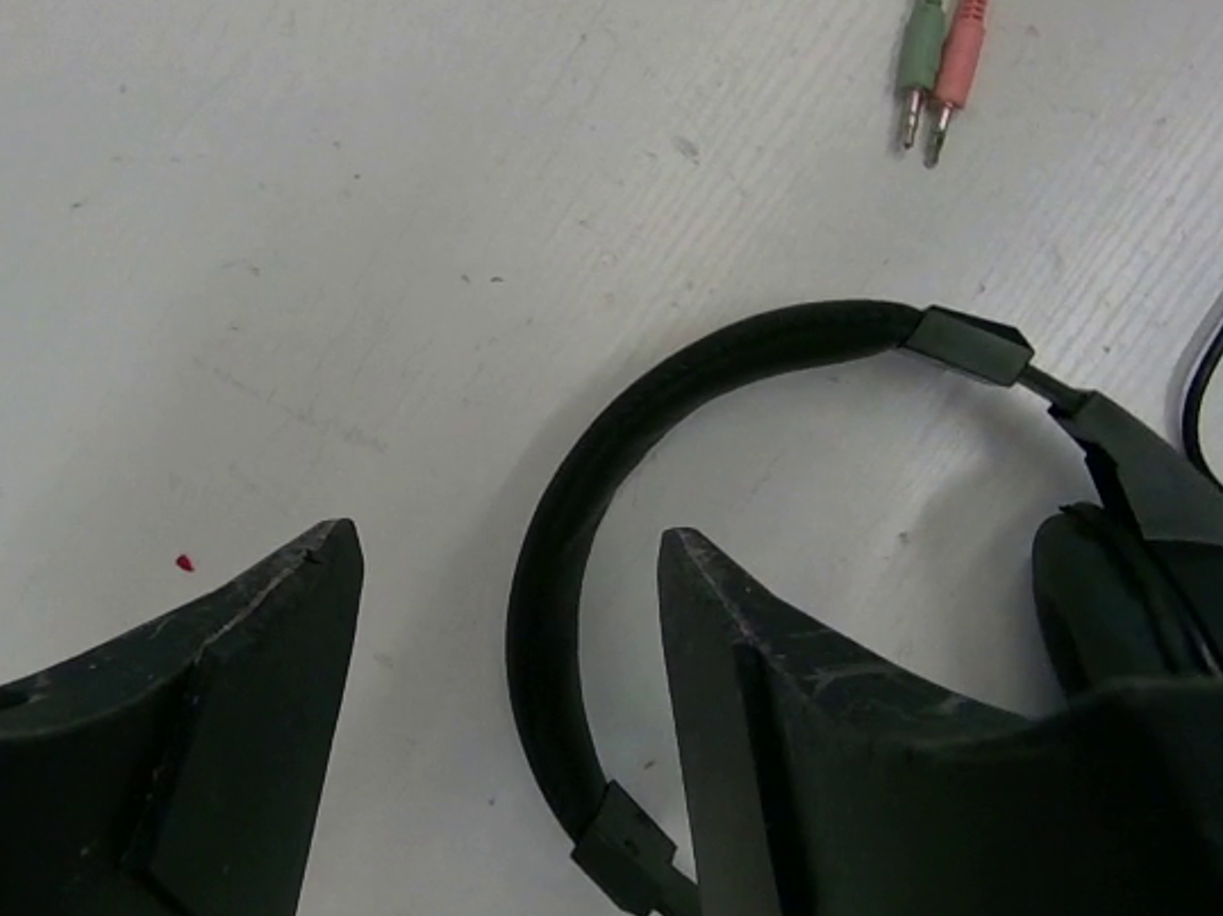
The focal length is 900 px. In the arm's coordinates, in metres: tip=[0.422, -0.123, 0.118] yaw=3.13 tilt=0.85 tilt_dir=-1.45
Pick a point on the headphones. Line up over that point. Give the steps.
Headphones: at (1158, 585)
Where the gripper would land: (566, 500)
Error right in the picture ≈ 0.126 m
Error up in the picture ≈ -0.014 m
Picture right, in the arm's axes = (cos(yaw), sin(yaw)) = (cos(3.13), sin(3.13)) = (-1.000, 0.012)
Picture up, in the arm's axes = (-sin(yaw), cos(yaw)) = (-0.012, -1.000)
Move = error right · picture right + error up · picture up = 0.126 · (-1.000, 0.012) + (-0.014) · (-0.012, -1.000) = (-0.126, 0.016) m
New position = tip + move = (0.422, -0.123) + (-0.126, 0.016) = (0.296, -0.107) m
Length of the move = √((-0.126)² + 0.016²) = 0.127 m
Lined up before moving (within 0.02 m)? 0.127 ≥ 0.02, so no
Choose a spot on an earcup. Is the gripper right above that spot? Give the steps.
Earcup: at (1108, 603)
Where the gripper would land: (566, 500)
Error right in the picture ≈ 0.119 m
Error up in the picture ≈ -0.019 m
Picture right, in the arm's axes = (cos(yaw), sin(yaw)) = (cos(3.13), sin(3.13)) = (-1.000, 0.012)
Picture up, in the arm's axes = (-sin(yaw), cos(yaw)) = (-0.012, -1.000)
Move = error right · picture right + error up · picture up = 0.119 · (-1.000, 0.012) + (-0.019) · (-0.012, -1.000) = (-0.119, 0.020) m
New position = tip + move = (0.422, -0.123) + (-0.119, 0.020) = (0.303, -0.103) m
Length of the move = √((-0.119)² + 0.020²) = 0.121 m
Lined up (within 0.02 m)? 0.121 ≥ 0.02, so no
